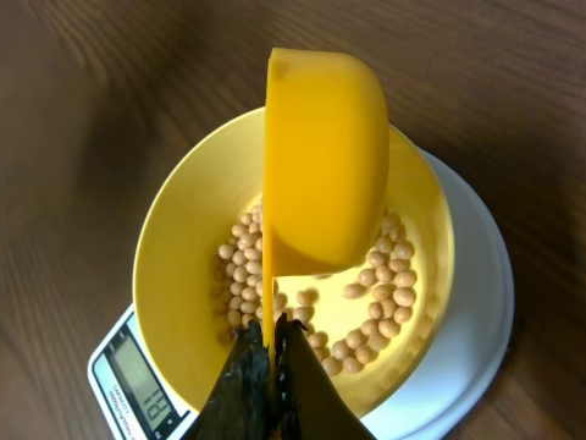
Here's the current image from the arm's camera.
Query: Can you tell how far the spot at (496, 133) is from the camera? A rough figure will do.
Result: 0.21 m
Query: Would you say the spot at (403, 98) lies more than 0.1 m from where the camera is?
Result: Yes
Query: What's the depth of the spot at (320, 385) in this frame? A rough figure will do.
Result: 0.07 m
